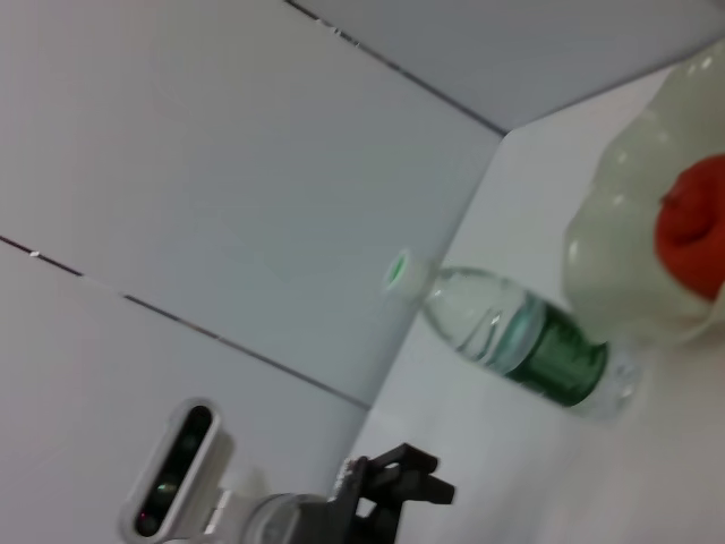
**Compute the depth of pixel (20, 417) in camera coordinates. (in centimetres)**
79.1 cm

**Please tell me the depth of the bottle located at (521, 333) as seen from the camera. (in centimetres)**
43.1 cm

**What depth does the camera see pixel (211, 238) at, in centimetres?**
83.0 cm

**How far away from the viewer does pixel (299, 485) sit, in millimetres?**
880 mm

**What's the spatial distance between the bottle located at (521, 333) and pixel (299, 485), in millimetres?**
539 mm

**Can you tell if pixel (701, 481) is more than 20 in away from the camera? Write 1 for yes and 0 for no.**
0

